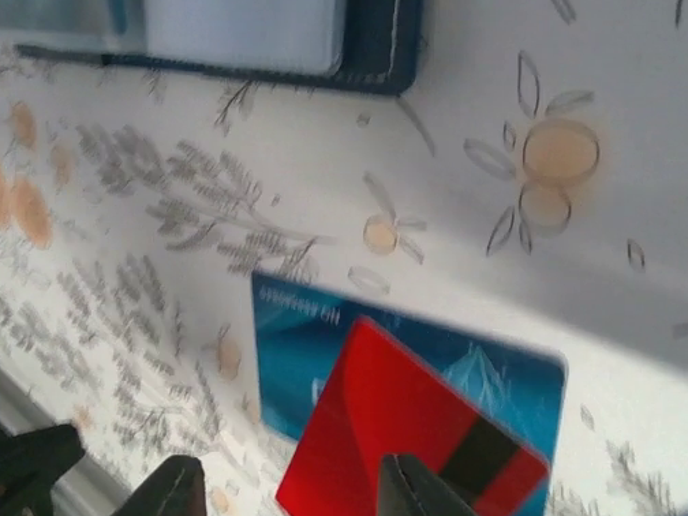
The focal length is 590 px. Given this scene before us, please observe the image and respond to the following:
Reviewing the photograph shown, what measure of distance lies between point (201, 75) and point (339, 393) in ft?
0.300

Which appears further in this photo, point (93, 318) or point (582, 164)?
point (93, 318)

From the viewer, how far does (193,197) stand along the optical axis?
0.555 feet

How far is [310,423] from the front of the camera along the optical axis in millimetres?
168

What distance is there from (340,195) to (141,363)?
0.409 ft

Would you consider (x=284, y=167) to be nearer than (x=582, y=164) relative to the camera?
No

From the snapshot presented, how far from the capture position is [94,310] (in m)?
0.228

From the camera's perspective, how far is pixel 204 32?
0.425 ft

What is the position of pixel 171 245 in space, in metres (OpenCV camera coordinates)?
(-0.055, -0.004, 0.183)

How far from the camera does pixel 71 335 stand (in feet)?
0.812

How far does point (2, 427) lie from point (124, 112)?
26.1 cm

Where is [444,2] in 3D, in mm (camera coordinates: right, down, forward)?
(18, -47, 110)

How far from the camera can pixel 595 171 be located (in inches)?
4.10

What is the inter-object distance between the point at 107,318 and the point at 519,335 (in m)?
0.164

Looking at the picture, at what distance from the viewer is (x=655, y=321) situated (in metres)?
0.105

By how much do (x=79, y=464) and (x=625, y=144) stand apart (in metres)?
0.293

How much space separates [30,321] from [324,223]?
20.1 cm

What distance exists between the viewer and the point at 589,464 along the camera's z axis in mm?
121

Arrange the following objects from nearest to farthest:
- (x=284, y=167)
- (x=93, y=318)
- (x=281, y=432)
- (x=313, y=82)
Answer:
(x=313, y=82) < (x=284, y=167) < (x=281, y=432) < (x=93, y=318)

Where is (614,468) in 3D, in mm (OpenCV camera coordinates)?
(52, 41, 118)

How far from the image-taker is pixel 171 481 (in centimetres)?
7.8

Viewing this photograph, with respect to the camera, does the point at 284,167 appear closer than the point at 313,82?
No

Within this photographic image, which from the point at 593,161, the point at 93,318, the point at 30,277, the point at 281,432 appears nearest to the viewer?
the point at 593,161
